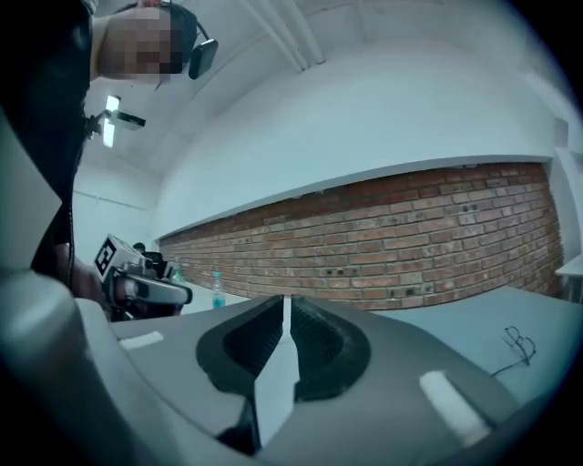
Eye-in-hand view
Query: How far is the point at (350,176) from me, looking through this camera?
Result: 59.3 centimetres.
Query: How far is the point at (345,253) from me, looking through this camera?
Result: 66.8 centimetres.
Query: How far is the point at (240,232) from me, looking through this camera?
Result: 103.6 centimetres.
